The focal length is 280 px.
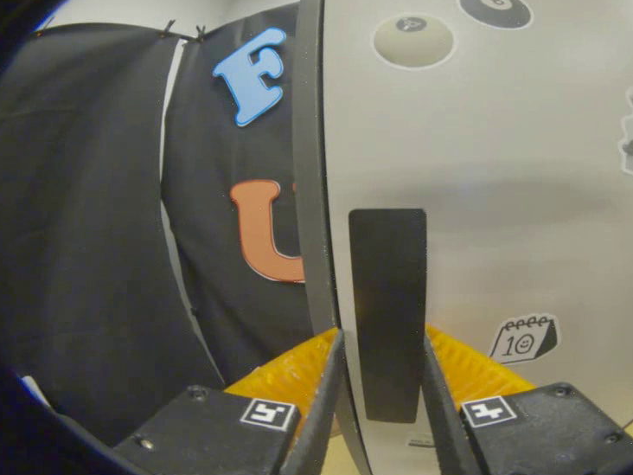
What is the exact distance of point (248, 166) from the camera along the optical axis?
726 mm

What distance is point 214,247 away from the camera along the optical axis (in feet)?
2.658

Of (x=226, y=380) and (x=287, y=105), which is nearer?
(x=287, y=105)

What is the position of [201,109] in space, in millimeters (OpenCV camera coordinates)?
(-392, -451, 749)

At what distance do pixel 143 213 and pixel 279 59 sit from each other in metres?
0.649

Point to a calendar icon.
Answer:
(525, 339)

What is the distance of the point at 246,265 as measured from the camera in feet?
2.552

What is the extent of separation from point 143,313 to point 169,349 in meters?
0.165

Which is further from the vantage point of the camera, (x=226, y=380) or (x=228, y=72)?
(x=226, y=380)

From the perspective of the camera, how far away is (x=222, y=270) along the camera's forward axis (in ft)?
2.669

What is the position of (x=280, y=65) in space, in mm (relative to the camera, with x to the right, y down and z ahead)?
(-127, -535, 625)

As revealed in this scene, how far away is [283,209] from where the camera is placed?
70.8 centimetres

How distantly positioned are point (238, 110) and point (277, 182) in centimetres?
28.8

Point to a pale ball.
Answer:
[412,41]

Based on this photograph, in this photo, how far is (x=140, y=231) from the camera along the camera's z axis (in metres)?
0.730

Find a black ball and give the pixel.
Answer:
(495, 8)

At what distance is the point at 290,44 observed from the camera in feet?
1.953

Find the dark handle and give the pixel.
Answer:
[388, 313]

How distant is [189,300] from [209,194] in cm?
43.9

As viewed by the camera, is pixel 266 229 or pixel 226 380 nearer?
pixel 266 229

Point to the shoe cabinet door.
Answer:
(527,192)

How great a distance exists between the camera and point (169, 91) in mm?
758
